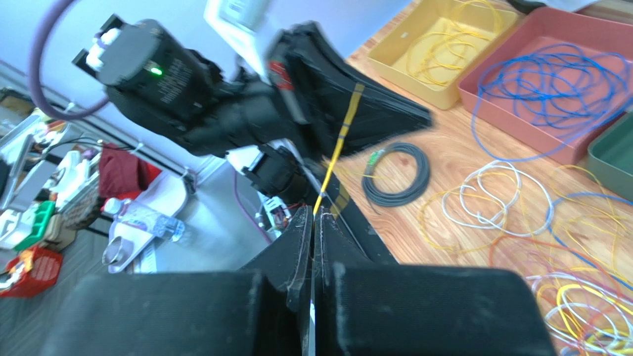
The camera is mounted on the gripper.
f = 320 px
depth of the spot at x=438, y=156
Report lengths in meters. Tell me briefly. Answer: 0.539 m.
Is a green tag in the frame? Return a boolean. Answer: True
